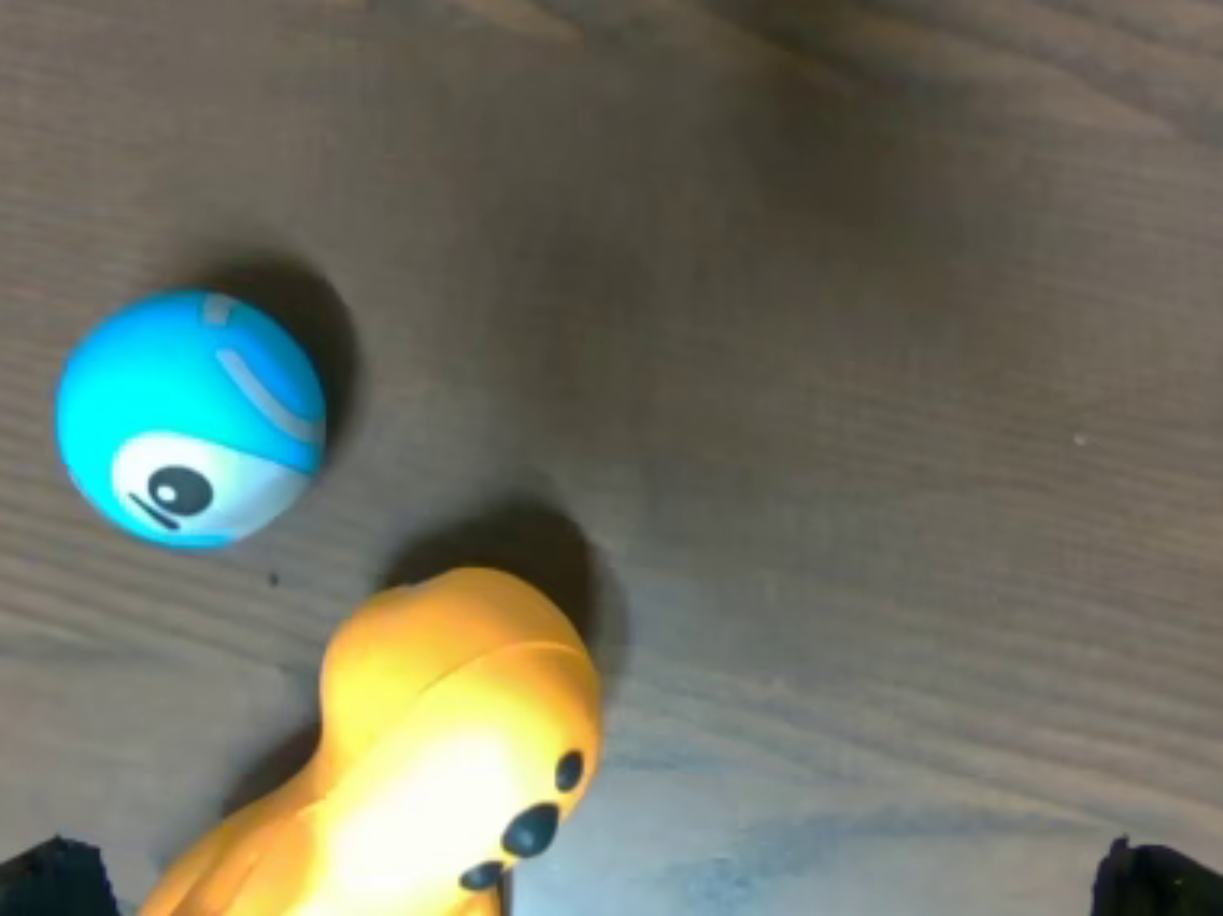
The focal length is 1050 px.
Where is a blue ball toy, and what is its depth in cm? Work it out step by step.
Location: (192, 398)
Edges: (98, 327), (283, 512)
Apparent size = √((283 − 98)² + (512 − 327)²) = 262 px
True size ≈ 5.6 cm
Distance from the camera = focal length × true size ÷ apparent size = 1050 × 5.6 ÷ 262 = 22.4 cm
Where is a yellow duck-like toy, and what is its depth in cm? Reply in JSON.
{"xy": [337, 895], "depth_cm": 21.0}
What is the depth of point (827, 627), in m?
0.274
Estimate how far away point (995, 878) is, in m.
0.273
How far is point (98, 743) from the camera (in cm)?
27.7
